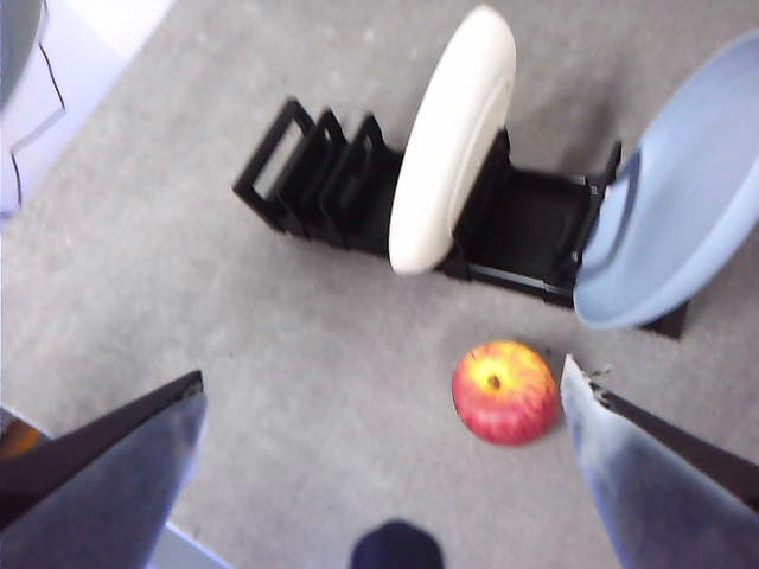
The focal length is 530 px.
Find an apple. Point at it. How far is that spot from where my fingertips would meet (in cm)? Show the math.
Where the fingertips would meet: pixel (388, 385), depth ≈ 13.4 cm
Apple: pixel (504, 390), depth ≈ 35.8 cm
Ahead = object depth − fingertip depth = 35.8 − 13.4 = 22.4 cm
Right of the fingertips ≈ 7.8 cm
Down from the fingertips ≈ 4.6 cm
Distance = √(ahead² + right² + down²) = √(22.4² + 7.8² + 4.6²) = 24.2 cm
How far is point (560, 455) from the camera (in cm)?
38.7
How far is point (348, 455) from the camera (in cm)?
44.0
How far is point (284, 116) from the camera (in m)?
0.556
